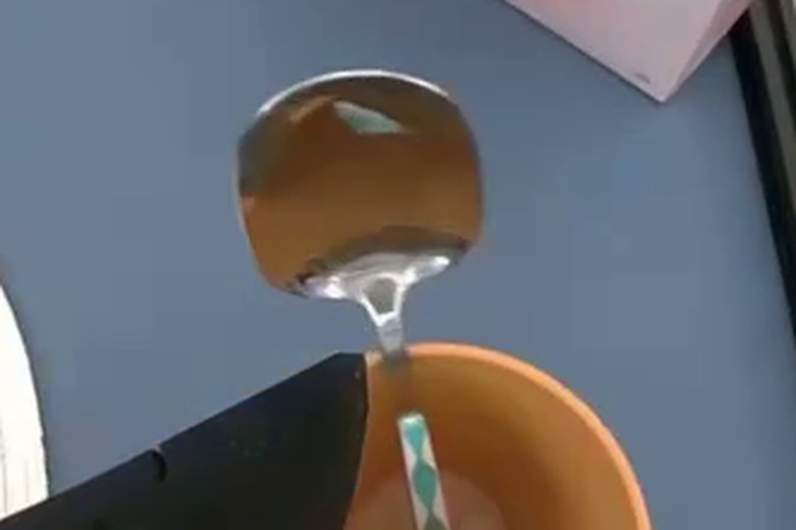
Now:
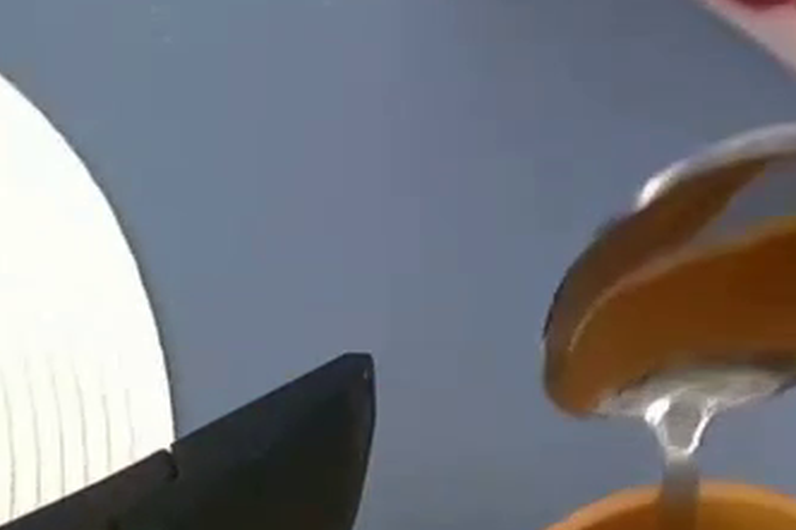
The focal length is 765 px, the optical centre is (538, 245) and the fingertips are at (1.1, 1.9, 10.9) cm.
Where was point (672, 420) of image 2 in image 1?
[376, 296]
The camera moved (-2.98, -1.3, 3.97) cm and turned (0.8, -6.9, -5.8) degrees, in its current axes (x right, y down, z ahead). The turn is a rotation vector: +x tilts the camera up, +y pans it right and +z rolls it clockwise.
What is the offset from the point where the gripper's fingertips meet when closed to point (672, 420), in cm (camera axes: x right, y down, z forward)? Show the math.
Match in image 1: (376, 296)
Lens distortion: small
Without the rotation = (376, 296) rotated by (-0.8, 6.9, 5.8) degrees = (465, 294)
Disparity in x = 465 − 672 = -207 px
Pixels from centre = 465 − 538 = -73 px
Depth = (focal length × move right − pixels from centre × move ahead) / disparity = (765 × (-2.98) − (-73) × 3.97) / (-207) = (-2279.7 − (-289.81)) / (-207) = -1989.89 / (-207) = 9.6 cm
Right of the camera = (x − centre x) × depth / focal length = (672 − 538) × 9.6 / 765 = 1.7 cm
Down from the camera = (y − centre y) × depth / focal length = (420 − 245) × 9.6 / 765 = 2.2 cm
From the fingertips = (right, down, depth) − fingertips = (1.7, 2.2, 9.6) − (1.1, 1.9, 10.9) = (0.6, 0.3, -1.3) cm
If I closed now, would that point be between the fingertips? yes
